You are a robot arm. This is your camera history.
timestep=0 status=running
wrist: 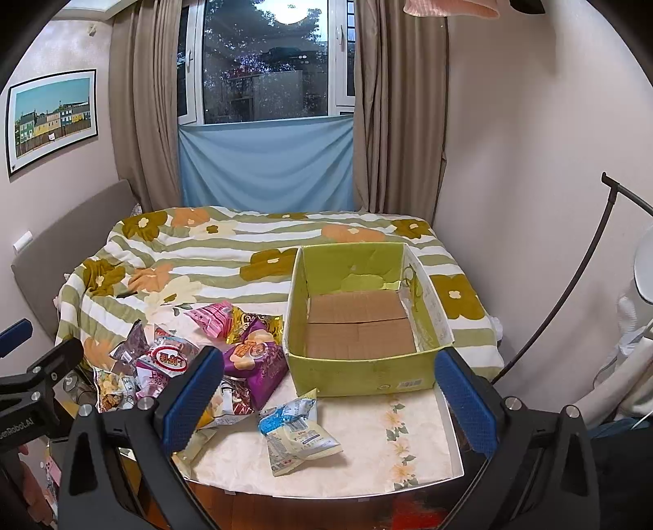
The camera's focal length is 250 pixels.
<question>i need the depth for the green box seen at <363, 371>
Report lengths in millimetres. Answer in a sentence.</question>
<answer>The image puts the green box seen at <363, 371> at a depth of 303 mm.</answer>
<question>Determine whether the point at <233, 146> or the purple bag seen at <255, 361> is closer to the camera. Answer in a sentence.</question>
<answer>The nearer to the camera, of the point at <233, 146> and the purple bag seen at <255, 361>, is the purple bag seen at <255, 361>.</answer>
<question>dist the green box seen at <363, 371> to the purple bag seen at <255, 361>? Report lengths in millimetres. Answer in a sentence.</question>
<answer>Measured point to point, the green box seen at <363, 371> and the purple bag seen at <255, 361> are 155 mm apart.</answer>
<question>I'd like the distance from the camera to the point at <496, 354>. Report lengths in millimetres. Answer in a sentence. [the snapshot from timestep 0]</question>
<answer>Relative to the camera, the point at <496, 354> sits at a depth of 603 mm.</answer>
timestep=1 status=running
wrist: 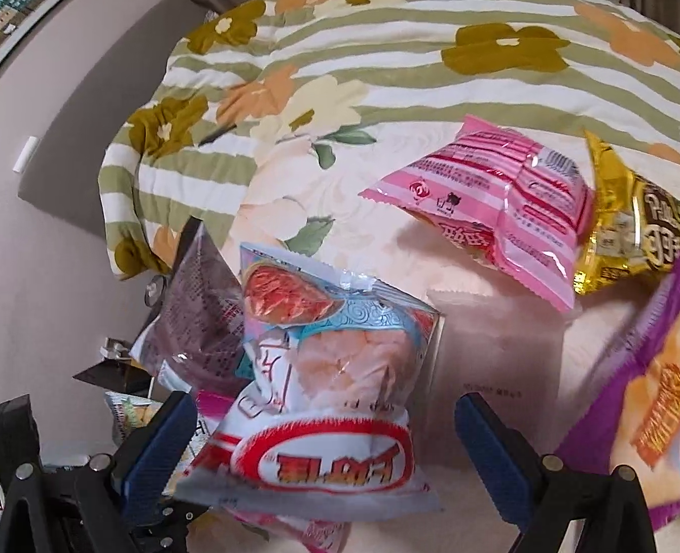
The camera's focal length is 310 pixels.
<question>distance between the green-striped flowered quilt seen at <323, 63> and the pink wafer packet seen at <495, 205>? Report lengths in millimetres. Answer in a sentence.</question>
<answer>The vector from the green-striped flowered quilt seen at <323, 63> to the pink wafer packet seen at <495, 205> has a length of 626 mm.</answer>
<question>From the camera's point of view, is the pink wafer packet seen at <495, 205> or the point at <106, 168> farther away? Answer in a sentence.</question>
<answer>Of the point at <106, 168> and the pink wafer packet seen at <495, 205>, the one with the larger depth is the point at <106, 168>.</answer>
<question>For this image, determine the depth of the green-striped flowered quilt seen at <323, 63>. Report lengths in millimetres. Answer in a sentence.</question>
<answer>The image puts the green-striped flowered quilt seen at <323, 63> at a depth of 556 mm.</answer>
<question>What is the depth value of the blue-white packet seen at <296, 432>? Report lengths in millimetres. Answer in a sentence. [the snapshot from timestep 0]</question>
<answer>The blue-white packet seen at <296, 432> has a depth from the camera of 258 mm.</answer>
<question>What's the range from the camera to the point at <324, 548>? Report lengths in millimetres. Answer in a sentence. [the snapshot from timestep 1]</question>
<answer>In camera coordinates, the point at <324, 548> has a depth of 118 mm.</answer>
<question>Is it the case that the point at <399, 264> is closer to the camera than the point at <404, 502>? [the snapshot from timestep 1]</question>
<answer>No.</answer>
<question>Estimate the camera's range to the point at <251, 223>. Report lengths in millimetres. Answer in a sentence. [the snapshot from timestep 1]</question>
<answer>The image puts the point at <251, 223> at a depth of 235 mm.</answer>
